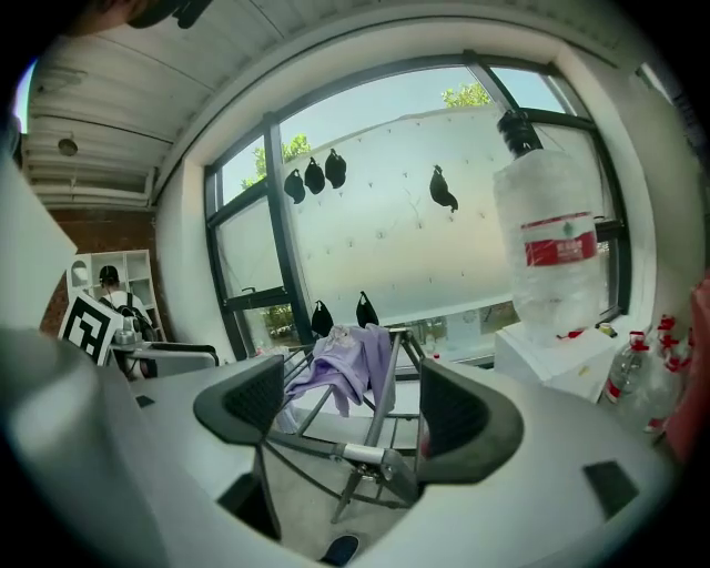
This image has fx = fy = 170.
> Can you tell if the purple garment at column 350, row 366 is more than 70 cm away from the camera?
No.
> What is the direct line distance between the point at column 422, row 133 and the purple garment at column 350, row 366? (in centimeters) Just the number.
123
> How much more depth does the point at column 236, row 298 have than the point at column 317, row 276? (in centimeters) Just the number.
19
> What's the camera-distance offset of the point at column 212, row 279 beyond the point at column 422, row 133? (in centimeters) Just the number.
56
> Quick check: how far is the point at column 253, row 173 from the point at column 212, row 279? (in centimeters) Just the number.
103
